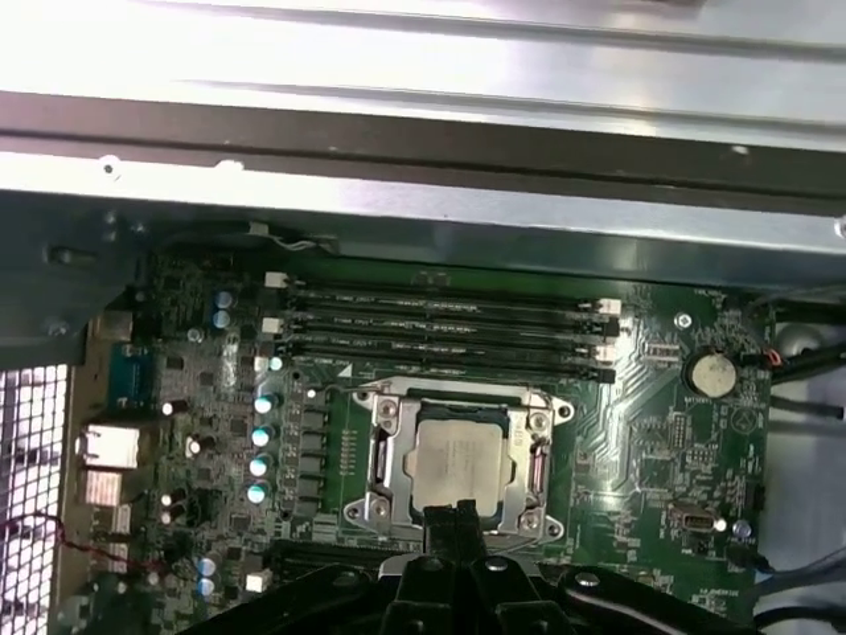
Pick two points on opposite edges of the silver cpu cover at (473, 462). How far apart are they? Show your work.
True span ≈ 8.1 cm
Edge pixels: (370, 455), (548, 468)
Apparent span = √((548 - 370)² + (468 - 455)²) = 178 px
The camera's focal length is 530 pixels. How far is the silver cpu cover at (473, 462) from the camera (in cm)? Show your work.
Distance = focal length × true span / apparent span = 530 × 8.1 / 178 = 24.1 cm
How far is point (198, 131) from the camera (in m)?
0.096
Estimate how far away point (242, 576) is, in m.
0.240
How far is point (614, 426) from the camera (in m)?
0.244
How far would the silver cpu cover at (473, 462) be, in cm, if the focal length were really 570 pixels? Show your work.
Distance = focal length × true span / apparent span = 570 × 8.1 / 178 = 25.9 cm
